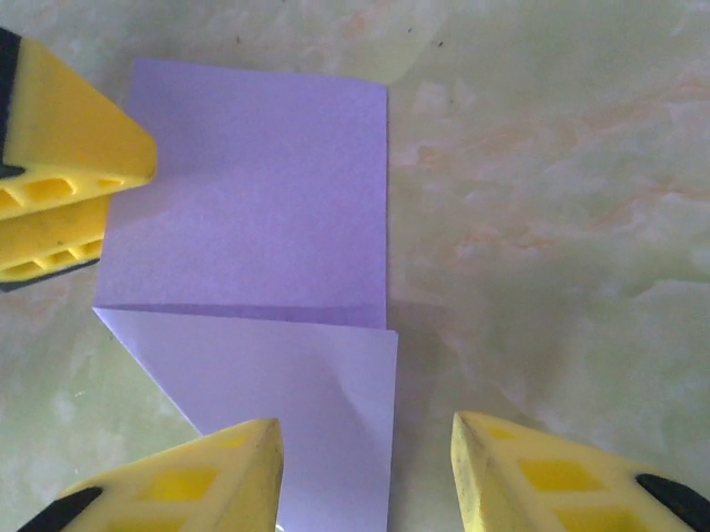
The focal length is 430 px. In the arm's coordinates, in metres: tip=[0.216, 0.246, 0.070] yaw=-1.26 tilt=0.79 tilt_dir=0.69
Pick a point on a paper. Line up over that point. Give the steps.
Paper: pixel (240, 261)
Where the gripper would land: (428, 419)
Error right in the image ~ -0.058 m
Error up in the image ~ 0.055 m
Image right, in the arm's axes = (cos(yaw), sin(yaw)) = (cos(-1.26), sin(-1.26)) = (0.306, -0.952)
Image up, in the arm's axes = (-sin(yaw), cos(yaw)) = (0.952, 0.306)
Move = error right * image right + error up * image up = -0.058 * (0.306, -0.952) + 0.055 * (0.952, 0.306) = (0.035, 0.072) m
New position = tip + move = (0.216, 0.246) + (0.035, 0.072) = (0.251, 0.318) m
Distance to move = sqrt(0.035**2 + 0.072**2) = 0.080 m
Lined up to begin with (within 0.02 m)? 0.080 >= 0.02, so no
